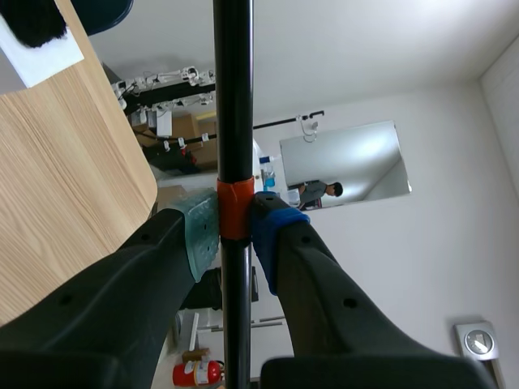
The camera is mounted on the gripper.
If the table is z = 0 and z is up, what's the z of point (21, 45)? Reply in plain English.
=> Its height is 7.7cm.
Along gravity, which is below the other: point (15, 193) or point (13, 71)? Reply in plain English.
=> It's point (15, 193).
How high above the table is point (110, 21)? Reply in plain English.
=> It's 2.2cm up.
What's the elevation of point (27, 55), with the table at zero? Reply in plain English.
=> Its height is 7.7cm.
